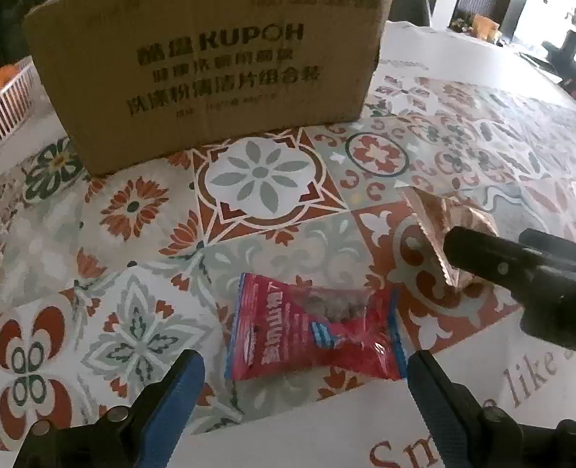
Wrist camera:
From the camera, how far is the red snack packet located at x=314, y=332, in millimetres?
119 millimetres.
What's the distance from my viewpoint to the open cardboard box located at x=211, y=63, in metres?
0.17 metres.
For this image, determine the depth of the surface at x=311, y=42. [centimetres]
17 centimetres.
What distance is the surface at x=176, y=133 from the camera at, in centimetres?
21 centimetres.
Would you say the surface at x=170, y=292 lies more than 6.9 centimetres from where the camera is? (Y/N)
Y.
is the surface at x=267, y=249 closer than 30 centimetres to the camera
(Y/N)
Y.
